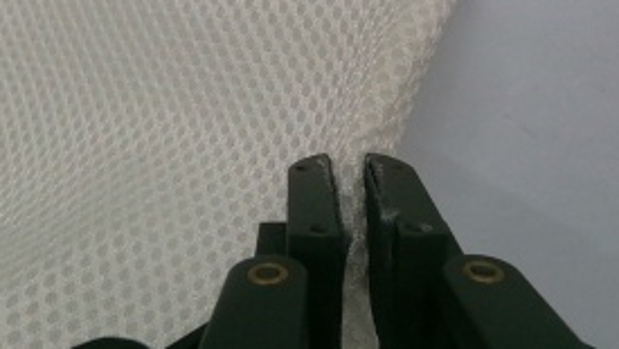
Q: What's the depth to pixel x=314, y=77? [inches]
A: 5.5 in
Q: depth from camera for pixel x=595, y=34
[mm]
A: 138 mm
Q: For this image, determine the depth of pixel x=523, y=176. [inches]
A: 4.9 in
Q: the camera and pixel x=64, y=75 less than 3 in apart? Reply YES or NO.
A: NO
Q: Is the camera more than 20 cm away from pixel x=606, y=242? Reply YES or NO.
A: NO
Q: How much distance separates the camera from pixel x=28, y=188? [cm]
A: 15.8 cm
